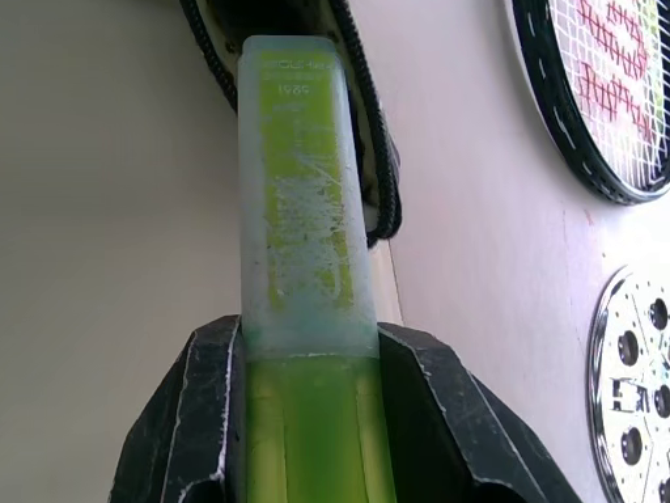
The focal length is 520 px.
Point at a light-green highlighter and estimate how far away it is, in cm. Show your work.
Position in the image: (296, 227)
Endpoints: (242, 308), (374, 302)
Apparent span = sqrt((374 - 242)**2 + (308 - 302)**2) = 132 px
Real span ~ 2.3 cm
Distance = focal length * real span / apparent span = 520 * 2.3 / 132 = 9.1 cm
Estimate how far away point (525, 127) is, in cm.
32.9
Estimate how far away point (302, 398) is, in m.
0.081
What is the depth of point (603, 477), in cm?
32.0
